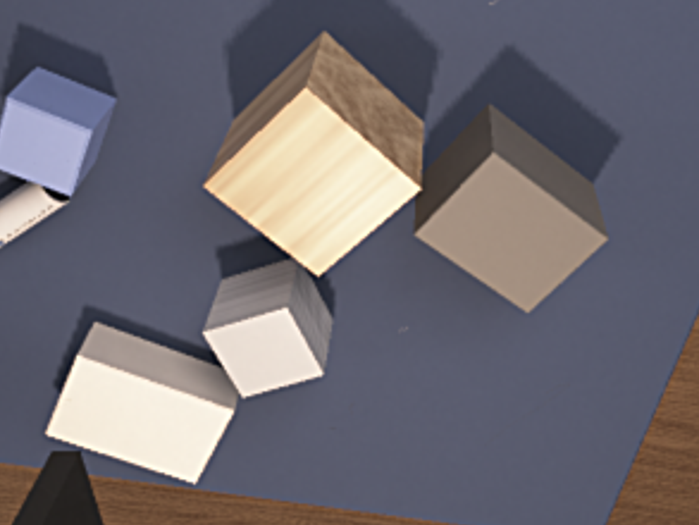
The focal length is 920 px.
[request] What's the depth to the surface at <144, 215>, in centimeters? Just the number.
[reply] 37.4
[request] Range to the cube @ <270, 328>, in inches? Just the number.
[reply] 14.0
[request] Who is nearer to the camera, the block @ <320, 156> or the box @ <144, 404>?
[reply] block
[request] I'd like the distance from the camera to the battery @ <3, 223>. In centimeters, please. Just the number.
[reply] 36.4
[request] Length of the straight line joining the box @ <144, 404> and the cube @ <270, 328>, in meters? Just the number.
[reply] 0.077
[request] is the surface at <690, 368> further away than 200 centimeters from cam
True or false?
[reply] False
